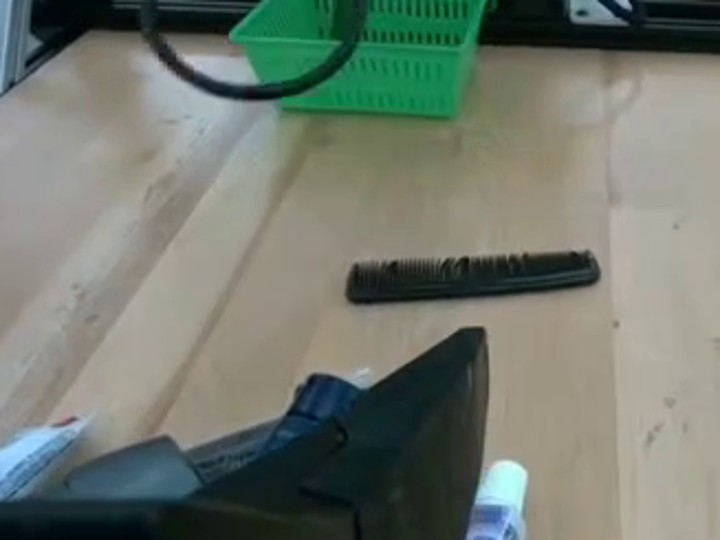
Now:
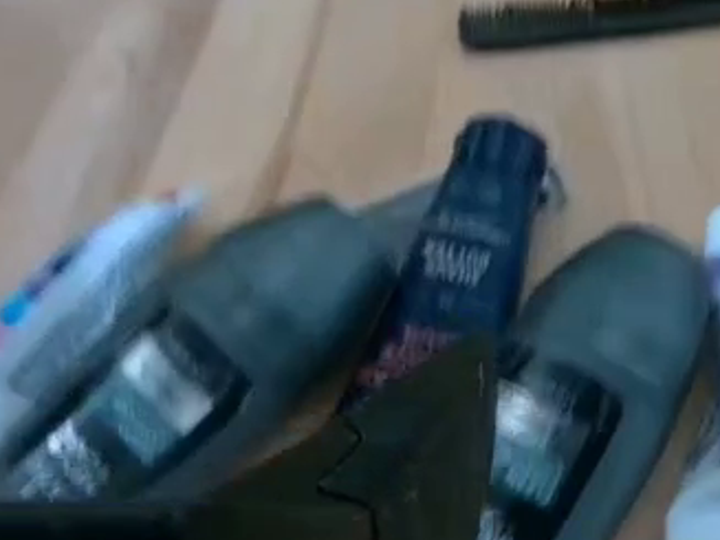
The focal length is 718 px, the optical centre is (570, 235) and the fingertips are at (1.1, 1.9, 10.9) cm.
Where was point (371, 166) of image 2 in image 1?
[242, 400]
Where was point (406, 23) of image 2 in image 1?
[308, 275]
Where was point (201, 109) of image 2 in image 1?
[122, 342]
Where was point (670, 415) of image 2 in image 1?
out of view
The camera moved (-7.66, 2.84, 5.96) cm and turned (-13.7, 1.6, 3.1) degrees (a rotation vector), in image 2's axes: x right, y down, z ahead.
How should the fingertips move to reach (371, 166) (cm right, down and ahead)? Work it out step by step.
Match in image 1: (242, 400)
Lens distortion: small
Corrected for the turn = (242, 400) rotated by (13.7, -1.6, -3.1) degrees = (232, 244)
Disparity in x = 232 - 371 = -139 px
Pixels from centre = 232 - 570 = -338 px
Depth = (focal length · move right - pixels from centre · move ahead) / disparity = (718 · (-7.66) - (-338) · 5.96) / (-139) = (-5499.88 - (-2014.48)) / (-139) = -3485.4 / (-139) = 25.1 cm
Right of the camera = (x - centre x) · depth / focal length = (371 - 570) · 25.1 / 718 = -7.0 cm
Down from the camera = (y - centre y) · depth / focal length = (166 - 235) · 25.1 / 718 = -2.4 cm
From the fingertips = (right, down, depth) - fingertips = (-7.0, -2.4, 25.1) - (1.1, 1.9, 10.9) = (-8.1, -4.3, 14.2) cm
Would the fingertips close on that exact spot? no
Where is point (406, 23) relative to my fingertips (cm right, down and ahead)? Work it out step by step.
Match in image 1: (308, 275)
Lens distortion: small
Corrected for the turn = (308, 275) rotated by (13.7, -1.6, -3.1) degrees = (279, 117)
Disparity in x = 279 - 406 = -127 px
Pixels from centre = 279 - 570 = -291 px
Depth = (focal length · move right - pixels from centre · move ahead) / disparity = (718 · (-7.66) - (-291) · 5.96) / (-127) = (-5499.88 - (-1734.36)) / (-127) = -3765.52 / (-127) = 29.6 cm
Right of the camera = (x - centre x) · depth / focal length = (406 - 570) · 29.6 / 718 = -6.8 cm
Down from the camera = (y - centre y) · depth / focal length = (23 - 235) · 29.6 / 718 = -8.7 cm
From the fingertips = (right, down, depth) - fingertips = (-6.8, -8.7, 29.6) - (1.1, 1.9, 10.9) = (-7.9, -10.6, 18.7) cm
Would the fingertips close on that exact spot? no
